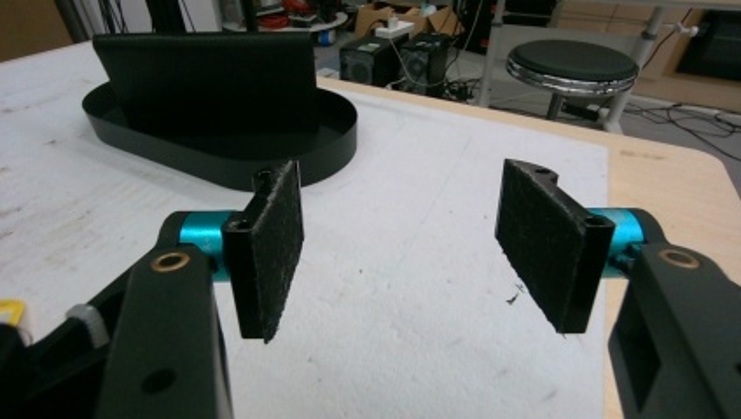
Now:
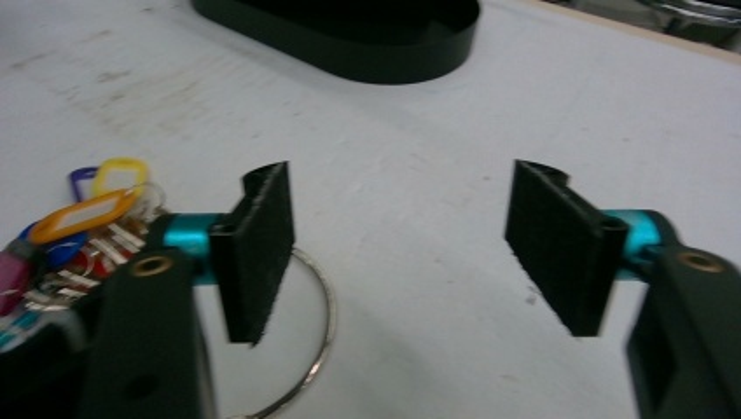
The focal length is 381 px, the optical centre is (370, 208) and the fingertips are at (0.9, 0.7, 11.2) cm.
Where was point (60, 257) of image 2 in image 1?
out of view
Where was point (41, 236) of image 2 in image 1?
out of view
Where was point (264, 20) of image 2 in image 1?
[160, 145]
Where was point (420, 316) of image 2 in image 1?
out of view
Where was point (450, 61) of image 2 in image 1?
[337, 162]
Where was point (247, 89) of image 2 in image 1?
[142, 212]
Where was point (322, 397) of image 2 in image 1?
out of view
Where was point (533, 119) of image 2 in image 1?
[407, 208]
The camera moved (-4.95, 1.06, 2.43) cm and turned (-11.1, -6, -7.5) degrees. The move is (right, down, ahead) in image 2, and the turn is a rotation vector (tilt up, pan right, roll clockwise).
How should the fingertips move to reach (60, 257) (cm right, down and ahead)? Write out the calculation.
Match in image 1: out of view, so can't triangulate
Depth by eye: about 15.9 cm
Right of the camera: about -13.1 cm
Down from the camera: about 2.1 cm
From the fingertips = (right, down, depth) - fingertips = (-13.1, 2.1, 15.9) - (0.9, 0.7, 11.2) = (-14.0, 1.4, 4.7) cm
Between the fingers? no
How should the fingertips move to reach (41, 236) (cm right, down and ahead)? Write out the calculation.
Match in image 1: out of view, so can't triangulate
Depth by eye: about 16.0 cm
Right of the camera: about -14.0 cm
Down from the camera: about 1.2 cm
From the fingertips = (right, down, depth) - fingertips = (-14.0, 1.2, 16.0) - (0.9, 0.7, 11.2) = (-14.9, 0.5, 4.8) cm
Between the fingers? no
